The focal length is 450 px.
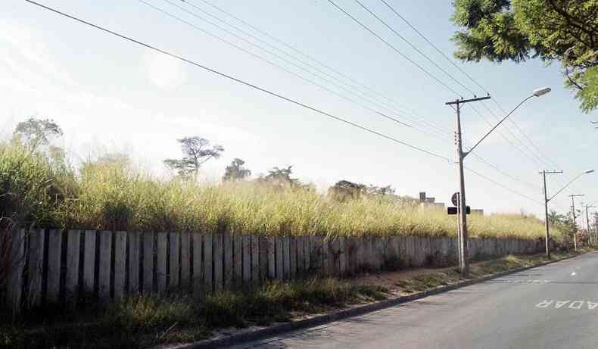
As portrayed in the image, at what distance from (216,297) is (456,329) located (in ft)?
14.7

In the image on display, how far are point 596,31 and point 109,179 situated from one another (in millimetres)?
9886

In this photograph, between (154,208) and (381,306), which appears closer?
(154,208)

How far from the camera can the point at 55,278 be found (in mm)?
7238

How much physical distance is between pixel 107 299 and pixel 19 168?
259 centimetres

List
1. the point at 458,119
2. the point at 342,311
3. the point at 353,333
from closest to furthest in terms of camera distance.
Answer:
the point at 353,333, the point at 342,311, the point at 458,119

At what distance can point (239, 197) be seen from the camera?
12.7m

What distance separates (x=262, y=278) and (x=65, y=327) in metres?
5.63

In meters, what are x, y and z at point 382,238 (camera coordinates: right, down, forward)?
(3.28, 2.52, 17.80)

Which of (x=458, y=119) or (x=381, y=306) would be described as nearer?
(x=381, y=306)

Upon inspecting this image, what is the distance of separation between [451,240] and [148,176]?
19.6 m

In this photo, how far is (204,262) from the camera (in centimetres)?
981

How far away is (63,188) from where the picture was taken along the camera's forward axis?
329 inches

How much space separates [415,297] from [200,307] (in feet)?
26.1

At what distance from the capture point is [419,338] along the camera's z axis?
24.8ft

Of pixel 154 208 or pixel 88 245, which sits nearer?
pixel 88 245

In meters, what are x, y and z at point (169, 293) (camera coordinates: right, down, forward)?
(-2.52, 2.30, 8.79)

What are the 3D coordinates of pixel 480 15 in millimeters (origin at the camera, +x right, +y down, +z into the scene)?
(5098, -4470, 12758)

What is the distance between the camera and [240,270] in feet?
35.2

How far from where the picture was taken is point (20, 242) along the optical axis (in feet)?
21.9

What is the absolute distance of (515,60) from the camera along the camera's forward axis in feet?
41.4

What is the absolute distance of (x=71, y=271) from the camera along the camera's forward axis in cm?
741

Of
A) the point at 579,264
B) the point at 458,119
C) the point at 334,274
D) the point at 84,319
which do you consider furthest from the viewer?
the point at 579,264
